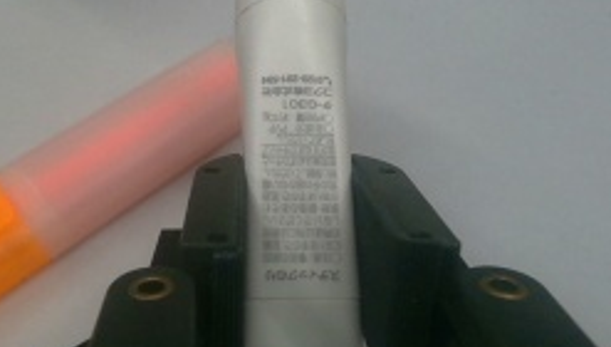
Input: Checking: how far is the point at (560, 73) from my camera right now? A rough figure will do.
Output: 18 centimeters from the camera.
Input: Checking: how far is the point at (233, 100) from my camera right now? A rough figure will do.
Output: 15 centimeters from the camera.
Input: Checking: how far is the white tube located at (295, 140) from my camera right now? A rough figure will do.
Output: 8 centimeters from the camera.
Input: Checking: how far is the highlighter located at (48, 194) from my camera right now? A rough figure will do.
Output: 12 centimeters from the camera.
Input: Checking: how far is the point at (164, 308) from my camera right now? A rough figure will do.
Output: 6 centimeters from the camera.
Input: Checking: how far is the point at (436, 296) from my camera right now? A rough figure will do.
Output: 8 centimeters from the camera.
